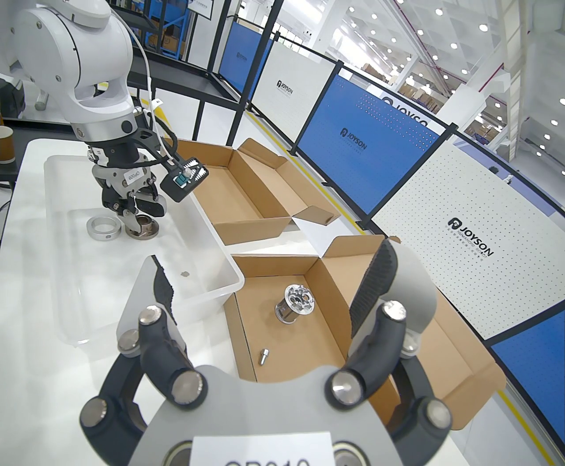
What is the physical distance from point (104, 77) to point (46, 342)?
1.000ft

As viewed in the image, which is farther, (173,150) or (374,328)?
(173,150)

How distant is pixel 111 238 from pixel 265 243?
29.8 cm

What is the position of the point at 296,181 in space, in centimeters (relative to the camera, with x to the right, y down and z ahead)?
(6.7, -16.8, 74.5)

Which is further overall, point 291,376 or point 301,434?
point 291,376

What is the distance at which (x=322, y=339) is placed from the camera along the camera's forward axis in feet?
1.220

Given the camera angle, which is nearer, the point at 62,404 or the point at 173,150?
the point at 62,404

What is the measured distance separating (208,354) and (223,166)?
55.6cm

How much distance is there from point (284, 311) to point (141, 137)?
1.092ft

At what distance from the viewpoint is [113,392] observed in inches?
2.48

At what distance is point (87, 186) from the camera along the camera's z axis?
1.190 feet

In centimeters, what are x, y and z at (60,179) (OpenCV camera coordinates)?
(-34.6, -8.0, 31.9)

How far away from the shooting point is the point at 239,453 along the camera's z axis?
0.044m

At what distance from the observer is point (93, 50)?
0.638ft

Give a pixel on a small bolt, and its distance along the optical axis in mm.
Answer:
(264, 355), 308 mm

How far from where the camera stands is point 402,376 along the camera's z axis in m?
0.073

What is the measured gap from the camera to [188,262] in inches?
14.59

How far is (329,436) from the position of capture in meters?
0.047
